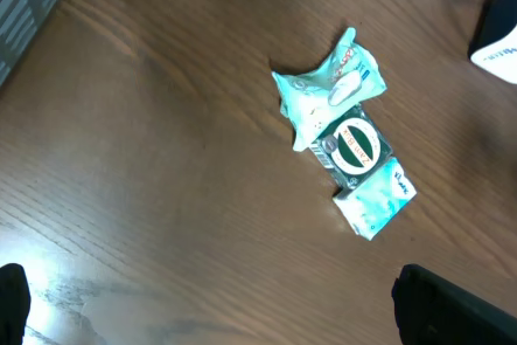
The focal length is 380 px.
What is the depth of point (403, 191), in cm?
38.1
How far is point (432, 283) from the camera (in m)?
0.080
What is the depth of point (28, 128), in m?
0.327
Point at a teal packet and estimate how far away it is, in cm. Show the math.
Location: (320, 92)
Edge pixels: (283, 114), (375, 59)
Size in pixels = sqrt((375 - 283)^2 + (114 - 59)^2) = 107 px
Actual size: about 10.8 cm
Depth = focal length * actual size / size in pixels = 380 * 10.8 / 107 = 38.4 cm
